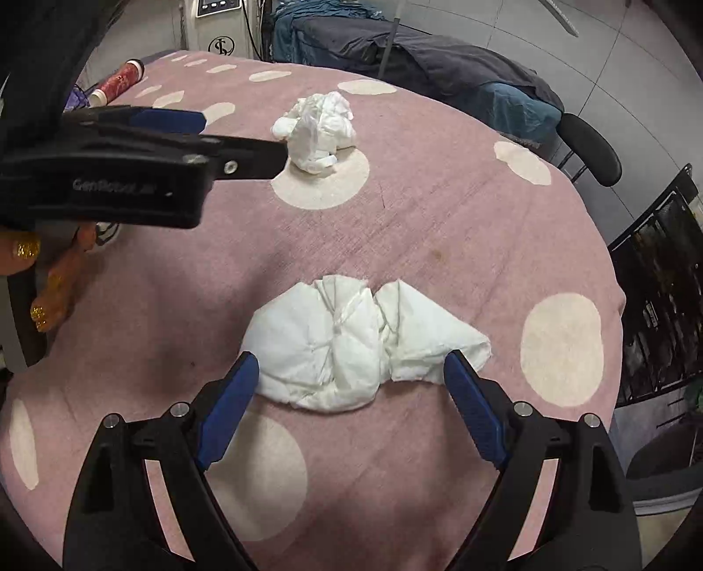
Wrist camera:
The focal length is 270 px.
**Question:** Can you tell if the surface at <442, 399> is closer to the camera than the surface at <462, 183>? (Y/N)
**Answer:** Y.

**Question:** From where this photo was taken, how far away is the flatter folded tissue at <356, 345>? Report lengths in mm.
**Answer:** 123 mm.

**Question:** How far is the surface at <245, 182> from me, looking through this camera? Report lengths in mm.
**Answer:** 170 mm.

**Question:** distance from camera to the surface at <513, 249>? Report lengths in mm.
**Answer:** 144 mm.

